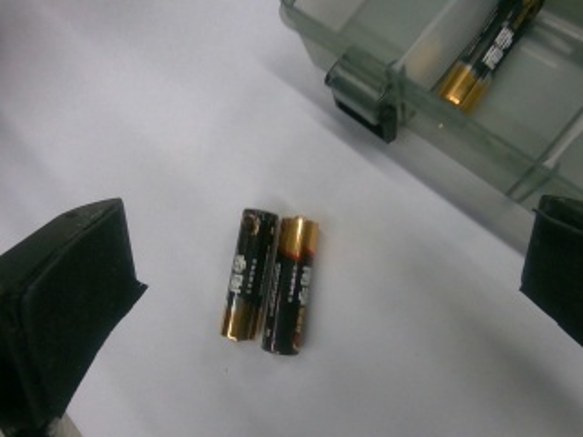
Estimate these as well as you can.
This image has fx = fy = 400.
- Euclidean distance point (367, 62) to point (188, 144) (millimetres): 92
- straight-line distance point (345, 272) to point (339, 315) (millimetres): 16
- lens-to-point (356, 319) distance (millimetres): 146
- range to point (339, 315) (millimetres): 148
- point (86, 215) distance to camera (millimetres): 78
